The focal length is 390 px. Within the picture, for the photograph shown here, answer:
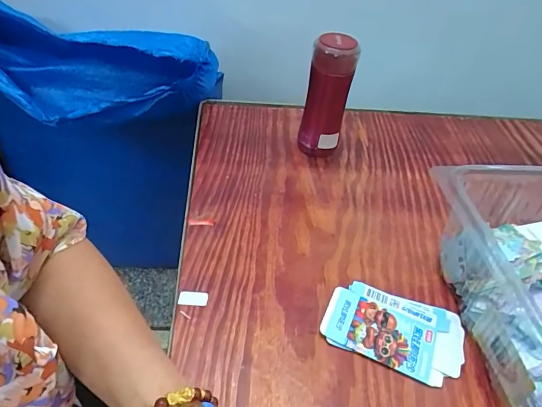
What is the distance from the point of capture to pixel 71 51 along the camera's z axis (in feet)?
2.548

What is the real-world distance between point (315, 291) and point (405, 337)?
11.1cm

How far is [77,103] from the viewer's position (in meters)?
0.763

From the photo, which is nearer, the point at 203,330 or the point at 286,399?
the point at 286,399

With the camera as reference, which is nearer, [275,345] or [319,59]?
[275,345]

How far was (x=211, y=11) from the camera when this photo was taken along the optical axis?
87.3 cm

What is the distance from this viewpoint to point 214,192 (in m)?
0.589

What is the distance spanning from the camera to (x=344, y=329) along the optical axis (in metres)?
0.432

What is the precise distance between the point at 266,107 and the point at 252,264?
0.379m

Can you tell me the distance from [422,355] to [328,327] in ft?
0.339

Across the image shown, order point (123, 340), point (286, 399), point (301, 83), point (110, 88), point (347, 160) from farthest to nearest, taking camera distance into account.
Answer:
point (301, 83) → point (110, 88) → point (347, 160) → point (286, 399) → point (123, 340)

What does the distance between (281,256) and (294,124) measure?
33.4 cm

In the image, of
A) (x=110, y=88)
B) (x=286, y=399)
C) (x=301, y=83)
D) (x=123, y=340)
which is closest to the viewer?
(x=123, y=340)

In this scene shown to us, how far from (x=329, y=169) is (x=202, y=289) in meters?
0.307

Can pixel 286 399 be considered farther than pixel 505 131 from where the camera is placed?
No

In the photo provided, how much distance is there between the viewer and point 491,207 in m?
0.495

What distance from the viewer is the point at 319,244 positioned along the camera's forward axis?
536mm

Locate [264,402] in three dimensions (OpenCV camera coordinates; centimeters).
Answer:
(-0.6, 19.0, 37.8)

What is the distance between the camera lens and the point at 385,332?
0.433 meters

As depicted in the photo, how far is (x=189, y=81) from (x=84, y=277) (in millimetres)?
476

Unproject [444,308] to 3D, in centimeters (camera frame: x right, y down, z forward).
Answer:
(20.7, 12.5, 47.0)

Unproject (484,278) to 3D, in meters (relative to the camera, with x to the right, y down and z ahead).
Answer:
(0.226, 0.080, 0.418)

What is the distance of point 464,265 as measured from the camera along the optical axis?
17.90 inches
